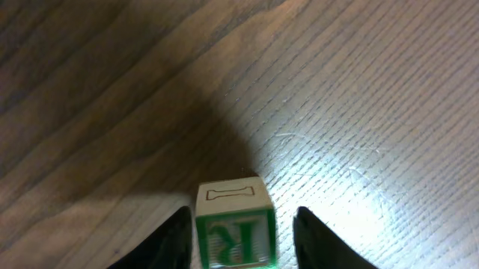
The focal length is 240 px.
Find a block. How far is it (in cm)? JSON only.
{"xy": [235, 210], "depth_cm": 8.3}
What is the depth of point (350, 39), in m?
0.11
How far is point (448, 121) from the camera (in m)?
0.12
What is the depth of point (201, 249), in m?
0.08
